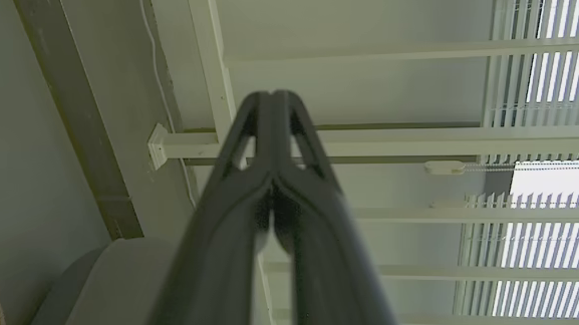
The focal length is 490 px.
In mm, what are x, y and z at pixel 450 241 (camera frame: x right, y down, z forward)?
(372, 179, 1226)

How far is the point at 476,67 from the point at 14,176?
3.075 ft

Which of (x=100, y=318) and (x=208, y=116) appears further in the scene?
(x=208, y=116)

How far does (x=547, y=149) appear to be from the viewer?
950 mm

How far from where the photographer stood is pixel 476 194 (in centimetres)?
119.0

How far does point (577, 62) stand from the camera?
93.8cm

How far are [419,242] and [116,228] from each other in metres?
0.702

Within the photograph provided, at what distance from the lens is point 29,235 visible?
0.730 metres

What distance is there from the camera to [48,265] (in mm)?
780

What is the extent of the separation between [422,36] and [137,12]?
1.999ft

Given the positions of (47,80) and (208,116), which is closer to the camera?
(47,80)

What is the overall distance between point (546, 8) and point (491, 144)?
0.265 meters

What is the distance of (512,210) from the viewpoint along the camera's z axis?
1.103 meters

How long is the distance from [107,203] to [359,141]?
49.5cm

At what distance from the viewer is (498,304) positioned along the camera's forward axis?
1.310 meters

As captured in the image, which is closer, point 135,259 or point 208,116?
point 135,259

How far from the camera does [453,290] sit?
1296mm

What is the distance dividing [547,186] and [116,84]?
901 mm

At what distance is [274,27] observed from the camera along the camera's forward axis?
3.543 ft

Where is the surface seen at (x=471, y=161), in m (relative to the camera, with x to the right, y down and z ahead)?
(0.376, -0.005, 1.068)

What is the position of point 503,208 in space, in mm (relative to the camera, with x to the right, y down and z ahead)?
(452, 93, 1108)
